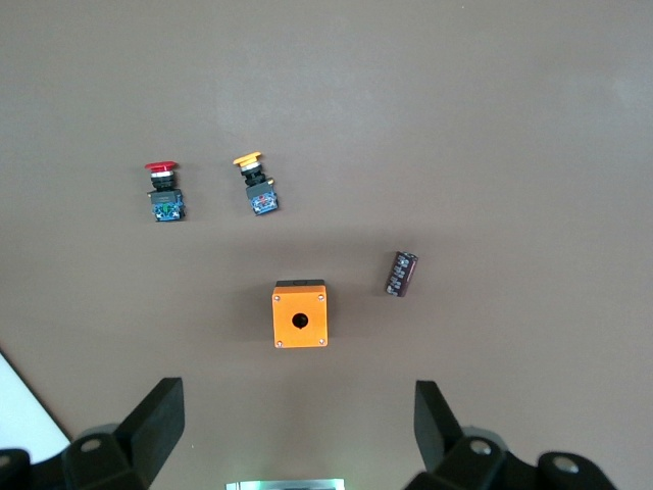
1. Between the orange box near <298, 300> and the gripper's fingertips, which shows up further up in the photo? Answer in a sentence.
In the photo, the orange box near <298, 300> appears further up.
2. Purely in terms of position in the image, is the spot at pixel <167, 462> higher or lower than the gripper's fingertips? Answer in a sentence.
In the image, the spot at pixel <167, 462> appears lower than the gripper's fingertips.
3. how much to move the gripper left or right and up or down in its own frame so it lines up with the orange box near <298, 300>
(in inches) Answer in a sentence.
To line the gripper up with the orange box near <298, 300> in its own frame, it should move 1.1 inches left and 2.1 inches down.
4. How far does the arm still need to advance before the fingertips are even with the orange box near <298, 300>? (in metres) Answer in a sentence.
Along the tool axis, the orange box near <298, 300> sits beyond the tool tip by 0.361 metres.
